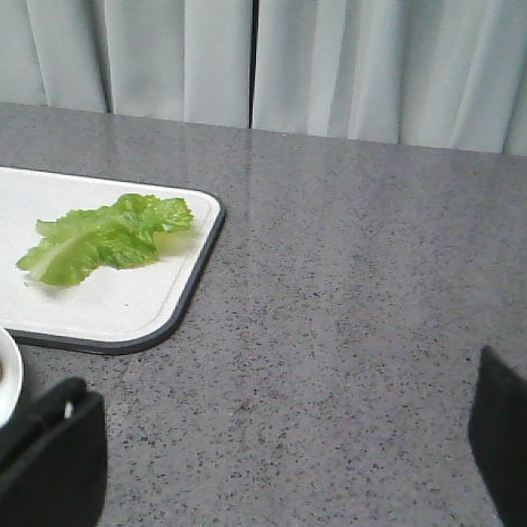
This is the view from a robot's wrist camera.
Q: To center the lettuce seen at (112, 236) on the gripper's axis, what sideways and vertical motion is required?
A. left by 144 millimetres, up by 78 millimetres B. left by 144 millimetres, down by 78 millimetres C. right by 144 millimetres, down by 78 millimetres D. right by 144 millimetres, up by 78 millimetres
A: B. left by 144 millimetres, down by 78 millimetres
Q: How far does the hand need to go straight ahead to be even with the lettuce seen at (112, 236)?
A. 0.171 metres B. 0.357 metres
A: B. 0.357 metres
